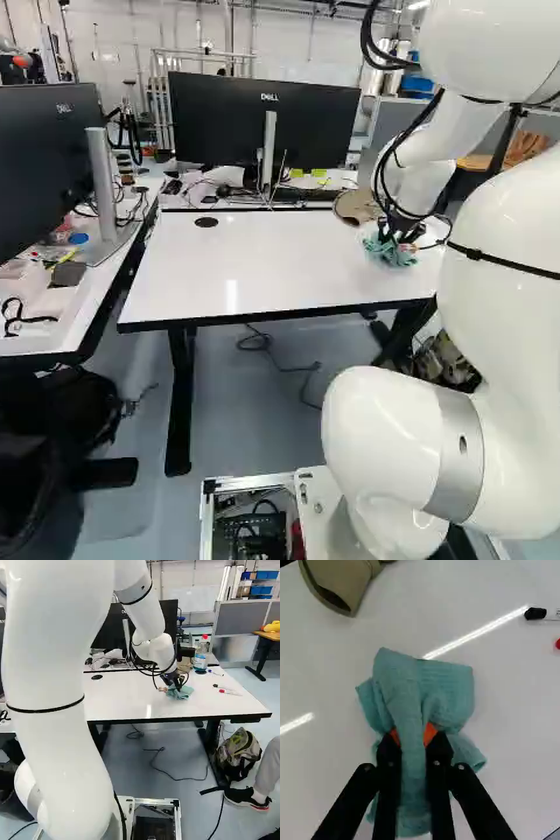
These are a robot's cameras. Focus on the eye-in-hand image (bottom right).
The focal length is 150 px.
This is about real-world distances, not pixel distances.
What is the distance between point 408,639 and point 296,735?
224mm

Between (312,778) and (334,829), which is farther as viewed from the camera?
(312,778)

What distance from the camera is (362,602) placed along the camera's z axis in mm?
264

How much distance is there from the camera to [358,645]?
247mm

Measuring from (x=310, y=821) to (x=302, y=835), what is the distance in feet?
0.061

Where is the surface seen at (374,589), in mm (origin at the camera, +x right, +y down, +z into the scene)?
(-82, -197, 270)

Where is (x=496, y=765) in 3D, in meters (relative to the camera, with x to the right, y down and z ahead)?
(0.106, 0.091, 0.218)

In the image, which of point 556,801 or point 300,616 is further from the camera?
point 300,616

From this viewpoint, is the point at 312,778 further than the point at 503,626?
No

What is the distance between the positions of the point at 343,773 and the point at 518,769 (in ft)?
0.799

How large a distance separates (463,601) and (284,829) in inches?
17.14

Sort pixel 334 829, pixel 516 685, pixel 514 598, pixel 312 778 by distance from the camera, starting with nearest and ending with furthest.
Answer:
pixel 334 829 < pixel 312 778 < pixel 516 685 < pixel 514 598

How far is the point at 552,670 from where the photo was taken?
250mm

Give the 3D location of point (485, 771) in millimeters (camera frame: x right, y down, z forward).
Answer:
(90, 99, 215)

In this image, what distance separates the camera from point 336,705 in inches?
8.88

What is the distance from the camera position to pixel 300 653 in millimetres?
241

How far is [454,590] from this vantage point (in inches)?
10.82

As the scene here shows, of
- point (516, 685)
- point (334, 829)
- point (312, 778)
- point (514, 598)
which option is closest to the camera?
point (334, 829)

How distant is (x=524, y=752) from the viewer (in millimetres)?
223

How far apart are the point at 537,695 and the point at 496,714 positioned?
0.071 meters

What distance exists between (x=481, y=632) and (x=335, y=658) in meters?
0.242

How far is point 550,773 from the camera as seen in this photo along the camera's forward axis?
0.715ft

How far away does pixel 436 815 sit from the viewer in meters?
0.090
